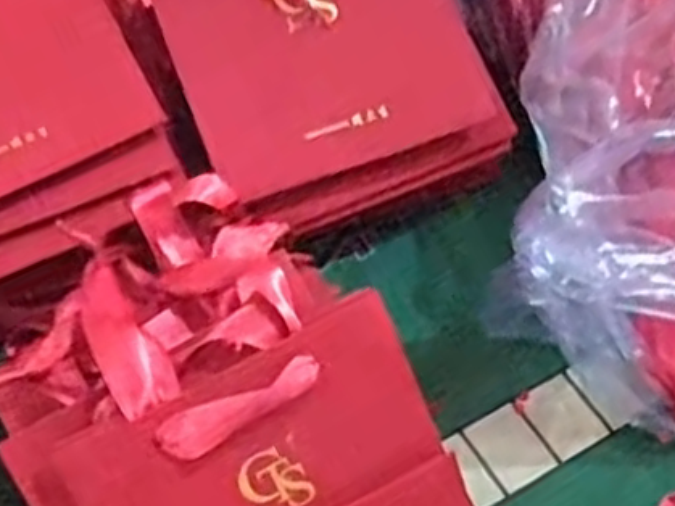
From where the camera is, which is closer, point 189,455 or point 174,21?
point 189,455

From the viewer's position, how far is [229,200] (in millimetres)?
460

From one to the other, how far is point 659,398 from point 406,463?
0.13 m

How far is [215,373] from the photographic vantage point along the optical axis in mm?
381

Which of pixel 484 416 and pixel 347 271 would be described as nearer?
pixel 484 416

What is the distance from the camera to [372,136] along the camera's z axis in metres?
0.48

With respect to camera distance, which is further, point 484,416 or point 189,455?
point 484,416

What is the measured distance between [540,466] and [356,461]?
103 mm

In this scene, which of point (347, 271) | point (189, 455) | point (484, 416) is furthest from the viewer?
point (347, 271)

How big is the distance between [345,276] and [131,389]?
181 mm

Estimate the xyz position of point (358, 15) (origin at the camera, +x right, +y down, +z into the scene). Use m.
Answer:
(0.011, -0.116, 0.493)

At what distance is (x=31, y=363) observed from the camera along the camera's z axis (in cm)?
40.0

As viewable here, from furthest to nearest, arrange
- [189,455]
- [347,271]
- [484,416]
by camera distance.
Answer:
[347,271], [484,416], [189,455]

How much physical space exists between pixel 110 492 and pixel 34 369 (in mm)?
65

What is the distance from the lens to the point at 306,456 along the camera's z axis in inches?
15.28

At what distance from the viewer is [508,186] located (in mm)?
537

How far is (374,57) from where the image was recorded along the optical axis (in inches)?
19.39

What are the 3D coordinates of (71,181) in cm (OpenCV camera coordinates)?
(-12.6, -3.3, 47.3)

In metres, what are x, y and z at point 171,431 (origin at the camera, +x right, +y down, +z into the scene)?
(-0.063, 0.068, 0.368)

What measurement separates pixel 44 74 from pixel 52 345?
0.482 feet

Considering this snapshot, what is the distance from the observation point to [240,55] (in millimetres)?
483

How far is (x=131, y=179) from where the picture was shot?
1.565 feet
